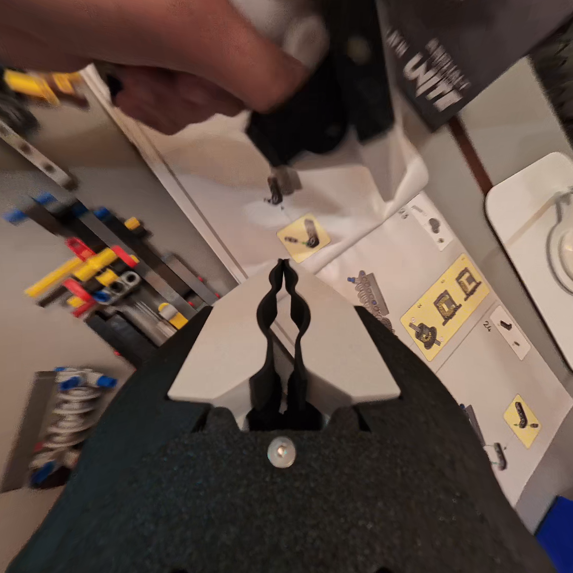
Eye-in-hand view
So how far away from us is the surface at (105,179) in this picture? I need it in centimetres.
Approximately 16.2cm
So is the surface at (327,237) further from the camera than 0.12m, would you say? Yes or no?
Yes
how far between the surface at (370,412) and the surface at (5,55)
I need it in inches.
Approximately 6.9in
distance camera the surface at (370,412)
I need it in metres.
Approximately 0.060m
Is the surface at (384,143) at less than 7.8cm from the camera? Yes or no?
No
